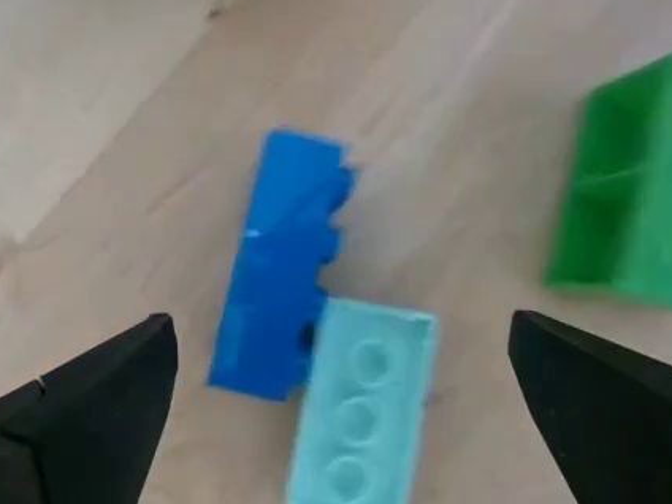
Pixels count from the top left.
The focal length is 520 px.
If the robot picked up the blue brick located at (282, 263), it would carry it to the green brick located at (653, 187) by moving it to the right in the frame.
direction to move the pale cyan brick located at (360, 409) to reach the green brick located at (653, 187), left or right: right
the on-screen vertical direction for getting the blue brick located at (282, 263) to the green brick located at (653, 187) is up
